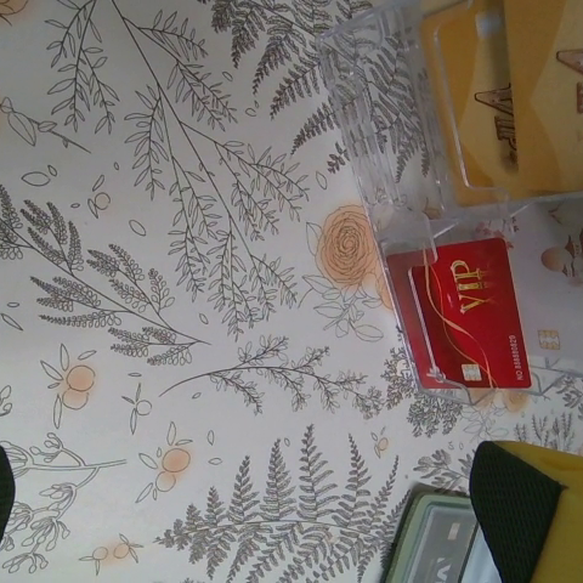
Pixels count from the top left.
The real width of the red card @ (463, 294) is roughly 5.3 centimetres.
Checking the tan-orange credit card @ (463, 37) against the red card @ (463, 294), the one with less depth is the tan-orange credit card.
